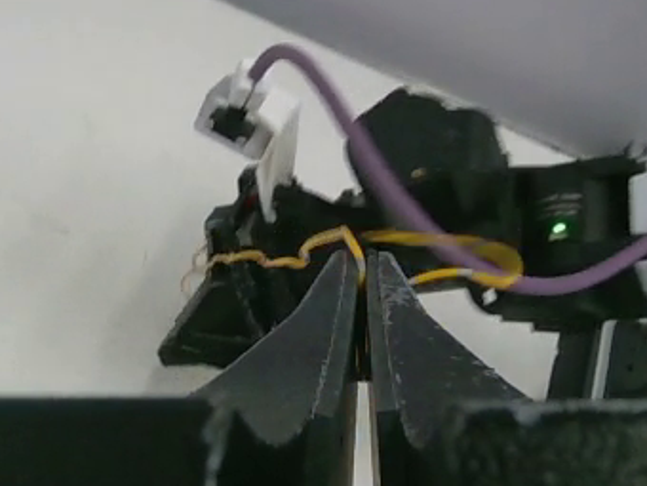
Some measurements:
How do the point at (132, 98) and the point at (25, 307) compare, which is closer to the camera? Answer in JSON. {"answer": "point at (25, 307)"}
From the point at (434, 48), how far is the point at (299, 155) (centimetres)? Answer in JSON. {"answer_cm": 19.2}
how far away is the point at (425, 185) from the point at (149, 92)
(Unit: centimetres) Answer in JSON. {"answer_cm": 41.1}
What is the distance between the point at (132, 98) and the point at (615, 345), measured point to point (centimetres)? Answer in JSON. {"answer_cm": 48.6}
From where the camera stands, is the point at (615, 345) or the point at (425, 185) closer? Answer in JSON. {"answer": "point at (425, 185)"}
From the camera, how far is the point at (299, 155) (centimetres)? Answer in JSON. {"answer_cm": 68.1}
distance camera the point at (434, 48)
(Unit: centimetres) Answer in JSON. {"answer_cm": 74.7}
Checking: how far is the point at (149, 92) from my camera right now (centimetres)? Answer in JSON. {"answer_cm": 67.8}
